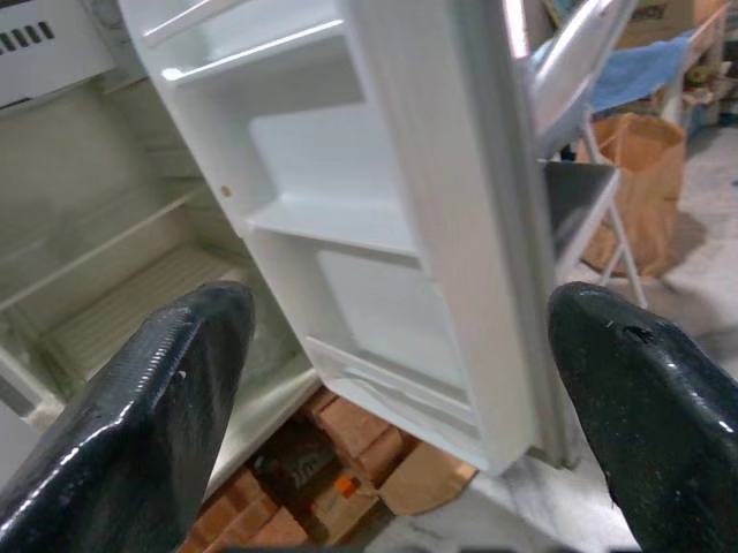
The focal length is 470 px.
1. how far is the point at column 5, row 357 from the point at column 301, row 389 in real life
About 41.9 centimetres.
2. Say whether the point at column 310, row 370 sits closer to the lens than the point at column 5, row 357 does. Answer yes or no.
No.
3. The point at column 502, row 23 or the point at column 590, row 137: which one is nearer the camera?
The point at column 502, row 23.
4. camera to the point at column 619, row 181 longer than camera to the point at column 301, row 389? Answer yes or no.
Yes.
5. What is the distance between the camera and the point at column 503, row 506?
About 83.6 centimetres.
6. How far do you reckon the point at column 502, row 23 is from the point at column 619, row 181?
About 76.6 centimetres.
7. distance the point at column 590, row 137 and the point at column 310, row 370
About 70.6 centimetres.
